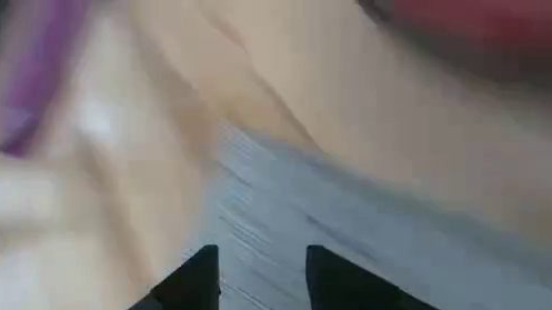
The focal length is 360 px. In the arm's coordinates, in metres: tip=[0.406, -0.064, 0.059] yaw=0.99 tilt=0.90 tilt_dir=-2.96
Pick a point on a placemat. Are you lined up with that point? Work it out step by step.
Placemat: pixel (412, 277)
Where the gripper would land if lowered vertically: (350, 270)
Offset right in the image ≈ 0.025 m
Offset up in the image ≈ -0.004 m
Image right, in the arm's axes = (cos(yaw), sin(yaw)) = (cos(0.99), sin(0.99)) = (0.549, 0.836)
Image up, in the arm's axes = (-sin(yaw), cos(yaw)) = (-0.836, 0.549)
Move = offset right × image right + offset up × image up = 0.025 × (0.549, 0.836) + (-0.004) × (-0.836, 0.549) = (0.017, 0.019) m
Goal = tip + move = (0.406, -0.064) + (0.017, 0.019) = (0.423, -0.045) m
Distance to move = √(0.017² + 0.019²) = 0.025 m
Lined up (within 0.02 m)? 0.025 ≥ 0.02, so no
